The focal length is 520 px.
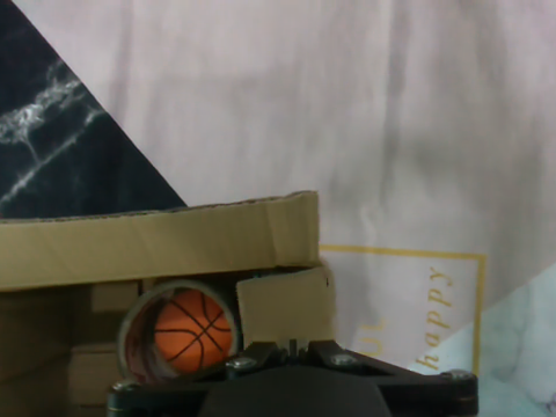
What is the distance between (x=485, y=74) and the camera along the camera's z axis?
0.42 m

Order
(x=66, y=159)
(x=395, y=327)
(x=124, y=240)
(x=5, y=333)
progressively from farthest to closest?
(x=66, y=159) → (x=395, y=327) → (x=5, y=333) → (x=124, y=240)

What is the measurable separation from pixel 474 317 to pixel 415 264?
0.203 ft

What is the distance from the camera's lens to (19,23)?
1.497ft

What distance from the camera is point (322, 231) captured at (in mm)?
425

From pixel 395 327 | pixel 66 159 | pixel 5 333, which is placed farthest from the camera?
pixel 66 159

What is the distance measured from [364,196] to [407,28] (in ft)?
0.48

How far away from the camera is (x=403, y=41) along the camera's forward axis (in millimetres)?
431

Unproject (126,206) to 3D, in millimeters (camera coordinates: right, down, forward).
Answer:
(-124, -1, 438)

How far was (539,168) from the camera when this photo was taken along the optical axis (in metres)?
0.42

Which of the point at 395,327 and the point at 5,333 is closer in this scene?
the point at 5,333

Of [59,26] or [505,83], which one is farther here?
[59,26]

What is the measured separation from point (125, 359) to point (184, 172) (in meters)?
0.15

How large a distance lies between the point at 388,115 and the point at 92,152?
24.8 cm

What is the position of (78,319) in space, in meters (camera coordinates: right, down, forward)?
(-0.159, 0.088, 0.429)

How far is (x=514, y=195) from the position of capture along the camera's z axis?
1.364ft

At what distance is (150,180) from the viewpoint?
1.439 ft

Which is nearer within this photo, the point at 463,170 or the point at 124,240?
the point at 124,240

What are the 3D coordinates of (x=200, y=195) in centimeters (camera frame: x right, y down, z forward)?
(-6.3, -1.1, 43.5)

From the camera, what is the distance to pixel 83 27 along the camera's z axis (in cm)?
45.3

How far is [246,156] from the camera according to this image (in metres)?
0.43

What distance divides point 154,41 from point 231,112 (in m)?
0.09

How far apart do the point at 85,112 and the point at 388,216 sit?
10.50 inches
